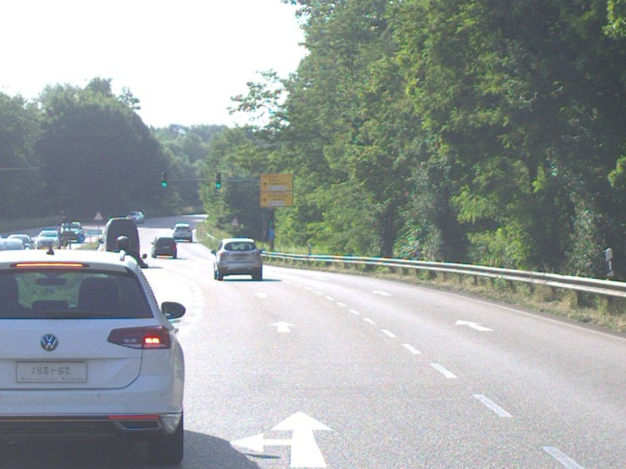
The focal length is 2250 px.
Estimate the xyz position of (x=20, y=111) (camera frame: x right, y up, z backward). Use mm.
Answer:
(-5559, 2327, -42651)

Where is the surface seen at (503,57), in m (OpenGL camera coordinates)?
(5.26, 4.89, -62.47)

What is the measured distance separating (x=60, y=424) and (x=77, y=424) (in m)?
0.10

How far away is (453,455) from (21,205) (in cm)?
2790

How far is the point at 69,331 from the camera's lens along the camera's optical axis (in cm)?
1352

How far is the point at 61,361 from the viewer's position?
13.4 metres

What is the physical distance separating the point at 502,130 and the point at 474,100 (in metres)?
7.79

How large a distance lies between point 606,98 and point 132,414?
4459 cm

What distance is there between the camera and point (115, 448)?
13.8 m

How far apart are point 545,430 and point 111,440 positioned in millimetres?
5265

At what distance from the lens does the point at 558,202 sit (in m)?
70.2

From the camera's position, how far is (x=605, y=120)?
56637 mm

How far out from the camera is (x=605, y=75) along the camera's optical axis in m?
57.0

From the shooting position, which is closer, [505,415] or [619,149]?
[505,415]

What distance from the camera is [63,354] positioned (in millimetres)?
13371

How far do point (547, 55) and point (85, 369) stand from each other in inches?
1711

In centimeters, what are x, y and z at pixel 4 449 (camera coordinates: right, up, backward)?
(-189, -131, -1373)

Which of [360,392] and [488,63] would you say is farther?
[488,63]

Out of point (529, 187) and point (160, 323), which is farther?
point (529, 187)

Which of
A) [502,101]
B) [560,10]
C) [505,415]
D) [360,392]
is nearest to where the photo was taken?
[505,415]

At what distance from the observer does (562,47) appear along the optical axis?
55.4 meters

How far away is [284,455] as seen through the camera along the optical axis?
1592 cm

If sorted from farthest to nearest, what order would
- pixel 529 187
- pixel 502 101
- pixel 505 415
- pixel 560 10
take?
pixel 529 187
pixel 502 101
pixel 560 10
pixel 505 415
